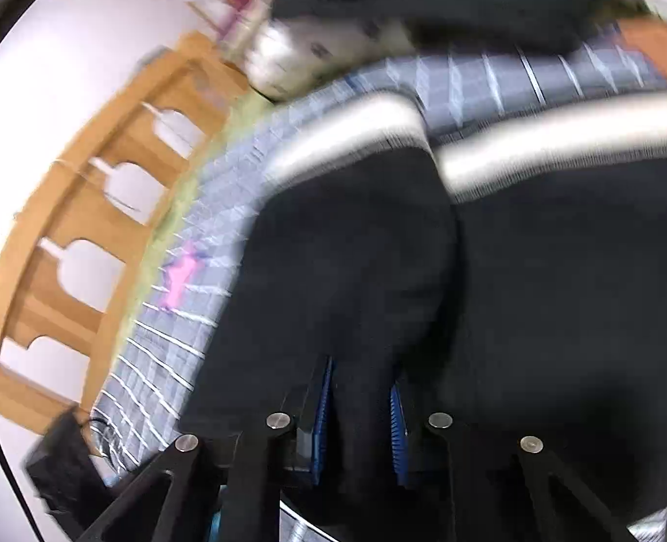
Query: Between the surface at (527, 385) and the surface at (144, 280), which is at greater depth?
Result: surface at (144, 280)
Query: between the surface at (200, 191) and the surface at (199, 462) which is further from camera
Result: surface at (200, 191)
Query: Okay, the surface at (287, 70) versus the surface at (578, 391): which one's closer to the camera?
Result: surface at (578, 391)
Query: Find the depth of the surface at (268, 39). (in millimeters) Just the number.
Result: 438
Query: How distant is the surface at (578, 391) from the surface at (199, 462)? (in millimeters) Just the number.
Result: 139
